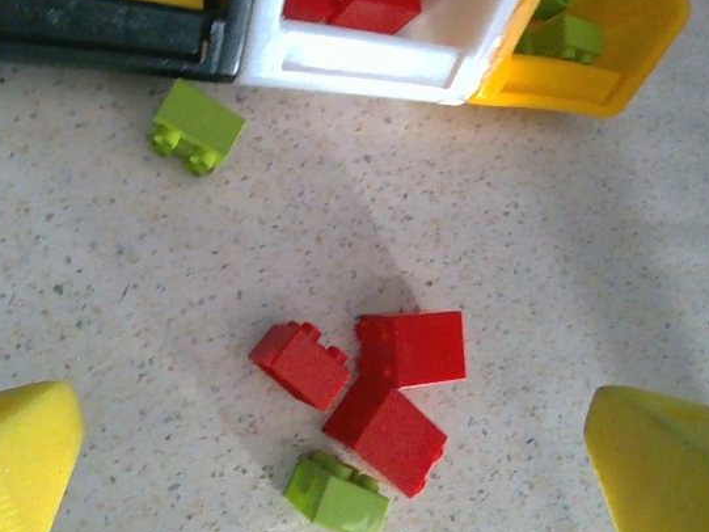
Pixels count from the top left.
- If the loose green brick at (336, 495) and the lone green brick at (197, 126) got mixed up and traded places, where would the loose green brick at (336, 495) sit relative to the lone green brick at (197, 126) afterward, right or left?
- left
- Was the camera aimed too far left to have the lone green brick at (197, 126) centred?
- no
